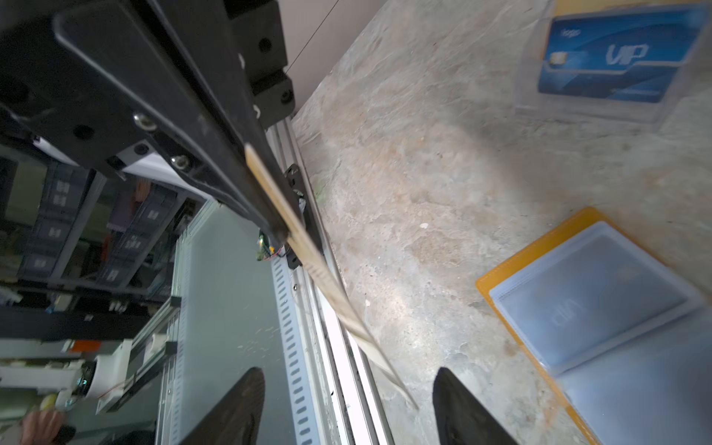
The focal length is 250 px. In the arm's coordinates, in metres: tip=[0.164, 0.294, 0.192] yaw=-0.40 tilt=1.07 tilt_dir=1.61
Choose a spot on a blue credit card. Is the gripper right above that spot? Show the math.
Blue credit card: pixel (616, 56)
Spot straight below the gripper: (464, 374)
Error right in the image ≈ 0.162 m
Error up in the image ≈ 0.203 m
Image right, in the arm's axes = (cos(yaw), sin(yaw)) = (cos(-0.40), sin(-0.40)) = (0.921, -0.389)
Image up, in the arm's axes = (-sin(yaw), cos(yaw)) = (0.389, 0.921)
Move = error right × image right + error up × image up = 0.162 × (0.921, -0.389) + 0.203 × (0.389, 0.921) = (0.228, 0.124) m
Goal = tip + move = (0.164, 0.294) + (0.228, 0.124) = (0.392, 0.418) m
Length of the move = √(0.228² + 0.124²) = 0.260 m
Lined up (within 0.02 m)? 0.260 ≥ 0.02, so no
